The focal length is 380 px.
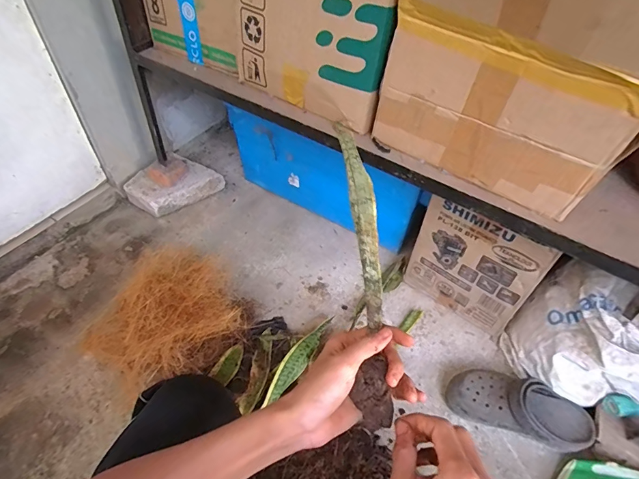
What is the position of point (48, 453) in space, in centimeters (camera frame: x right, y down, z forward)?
(-53.1, 41.8, 69.7)

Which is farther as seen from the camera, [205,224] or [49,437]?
[205,224]

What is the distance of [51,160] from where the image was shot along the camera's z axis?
3.243 feet

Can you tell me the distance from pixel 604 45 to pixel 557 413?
61.7 cm

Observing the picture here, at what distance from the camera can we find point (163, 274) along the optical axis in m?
0.83

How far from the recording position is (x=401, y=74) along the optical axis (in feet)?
1.88

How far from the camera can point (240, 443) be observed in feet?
1.06

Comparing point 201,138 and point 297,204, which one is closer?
point 297,204

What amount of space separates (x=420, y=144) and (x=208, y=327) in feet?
1.70

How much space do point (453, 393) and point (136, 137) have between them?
3.417ft

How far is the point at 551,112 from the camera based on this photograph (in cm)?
49.4

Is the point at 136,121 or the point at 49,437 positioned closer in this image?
the point at 49,437

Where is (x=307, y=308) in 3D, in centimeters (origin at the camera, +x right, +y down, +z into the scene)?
(-3.2, 16.5, 92.4)

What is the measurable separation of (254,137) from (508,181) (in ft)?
2.19

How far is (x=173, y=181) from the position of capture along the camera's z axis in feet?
3.65

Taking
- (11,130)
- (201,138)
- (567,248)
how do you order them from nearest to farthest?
1. (567,248)
2. (11,130)
3. (201,138)

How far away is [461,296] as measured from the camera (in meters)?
0.88

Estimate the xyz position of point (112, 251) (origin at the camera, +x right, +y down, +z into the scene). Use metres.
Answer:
(-0.594, 0.034, 1.039)

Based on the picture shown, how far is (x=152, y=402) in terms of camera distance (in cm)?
42.3

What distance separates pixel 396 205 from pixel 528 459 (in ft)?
1.78

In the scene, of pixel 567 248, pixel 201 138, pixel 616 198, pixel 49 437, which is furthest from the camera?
pixel 201 138

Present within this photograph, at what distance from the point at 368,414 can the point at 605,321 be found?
567mm

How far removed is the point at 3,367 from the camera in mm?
816
